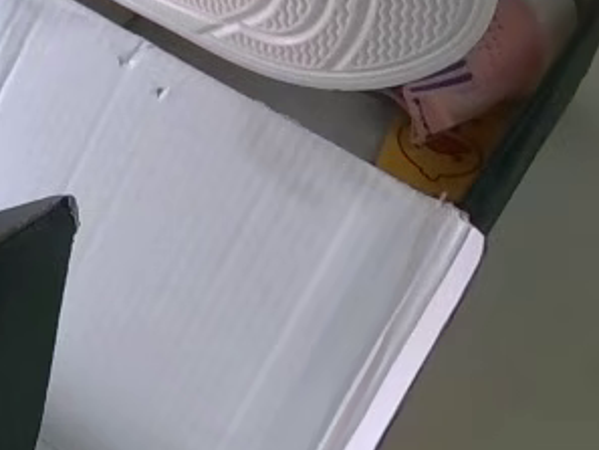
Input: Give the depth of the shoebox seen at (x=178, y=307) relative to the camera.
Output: 8.7 in
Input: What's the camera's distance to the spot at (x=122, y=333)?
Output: 8.9 in
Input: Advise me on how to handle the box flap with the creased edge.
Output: Lift it gently without bending it.
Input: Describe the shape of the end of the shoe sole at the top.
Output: Rounded and curved.
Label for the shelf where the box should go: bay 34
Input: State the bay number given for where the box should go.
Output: The box should go in bay 34.
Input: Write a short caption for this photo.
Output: Peeking into an open box
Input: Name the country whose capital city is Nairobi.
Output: Nairobi is the capital of Kenya.
